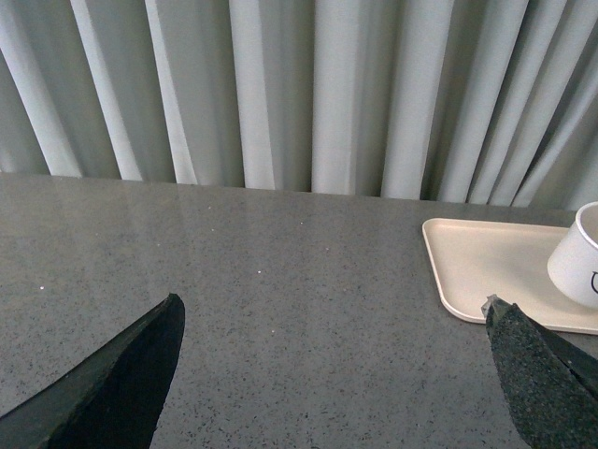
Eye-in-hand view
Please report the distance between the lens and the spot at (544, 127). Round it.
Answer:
58 centimetres.
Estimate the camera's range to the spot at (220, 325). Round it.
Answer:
42 centimetres.
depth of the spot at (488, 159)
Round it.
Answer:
63 centimetres.
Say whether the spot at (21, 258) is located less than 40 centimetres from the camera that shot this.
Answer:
No.
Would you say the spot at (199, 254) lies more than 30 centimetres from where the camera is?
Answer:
Yes.
